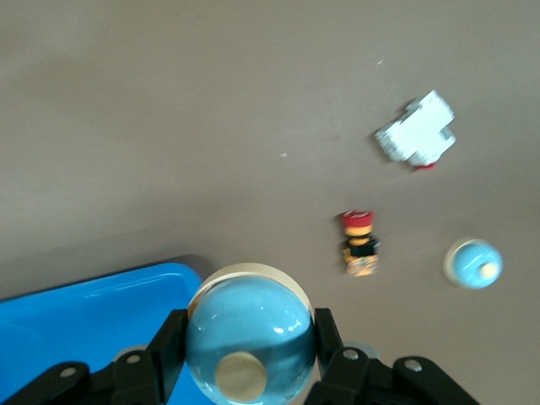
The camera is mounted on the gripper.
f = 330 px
**depth from camera for the spot at (499, 213)
Roughly is fine.**
440 mm.

**Checking: how far is the spot at (499, 213) from the spot at (63, 205)? Roughly is fine.**
565 mm.

**Measure how far the spot at (363, 240) and the spot at (153, 257) are from each other. Roughly is fine.**
262 mm.

**How far back from the lens is the spot at (483, 186)? Roughly is fine.**
434 mm.

**The spot at (363, 240) — depth? Roughly is fine.**
402 mm.

**what's the real distance the spot at (483, 186) to the spot at (381, 170)
Roughly is fine.**
143 mm.

**What's the depth of the spot at (381, 170) in this frame? Roughly is fine.**
422 mm.

**Give the depth of the spot at (63, 205) relative to the camera. Roughly is fine.**
395 mm.

